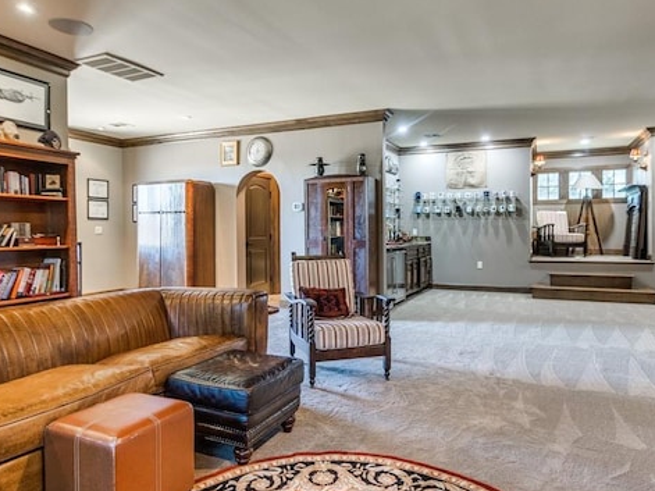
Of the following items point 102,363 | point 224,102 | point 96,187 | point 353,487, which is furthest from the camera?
point 96,187

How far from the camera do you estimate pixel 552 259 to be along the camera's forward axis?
8022 mm

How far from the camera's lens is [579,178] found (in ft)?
29.8

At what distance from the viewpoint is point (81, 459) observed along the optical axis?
5.80 feet

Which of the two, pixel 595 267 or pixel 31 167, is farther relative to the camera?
pixel 595 267

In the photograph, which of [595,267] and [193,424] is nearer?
[193,424]

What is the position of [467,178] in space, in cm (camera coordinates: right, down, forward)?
(253, -120, 836)

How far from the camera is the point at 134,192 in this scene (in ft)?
25.1

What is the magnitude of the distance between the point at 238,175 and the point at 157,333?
4.14 m

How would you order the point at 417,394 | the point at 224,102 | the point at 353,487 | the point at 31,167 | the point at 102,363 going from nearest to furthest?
1. the point at 353,487
2. the point at 102,363
3. the point at 417,394
4. the point at 31,167
5. the point at 224,102

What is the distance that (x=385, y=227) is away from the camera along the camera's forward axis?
6.29 meters

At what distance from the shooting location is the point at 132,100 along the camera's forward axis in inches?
217

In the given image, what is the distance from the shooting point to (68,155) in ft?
12.7

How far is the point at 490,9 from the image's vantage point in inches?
124

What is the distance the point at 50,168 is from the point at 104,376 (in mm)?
2426

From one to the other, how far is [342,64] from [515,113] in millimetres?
3031

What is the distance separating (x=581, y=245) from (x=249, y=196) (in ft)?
20.8

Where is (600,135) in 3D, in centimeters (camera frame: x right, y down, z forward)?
(460, -186, 778)

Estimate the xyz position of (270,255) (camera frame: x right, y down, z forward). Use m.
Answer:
(-0.98, 0.16, 8.08)

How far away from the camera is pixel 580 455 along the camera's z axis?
2.40 m

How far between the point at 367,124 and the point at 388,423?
431 centimetres

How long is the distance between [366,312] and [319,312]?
22.5 inches

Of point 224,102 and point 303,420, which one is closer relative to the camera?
point 303,420
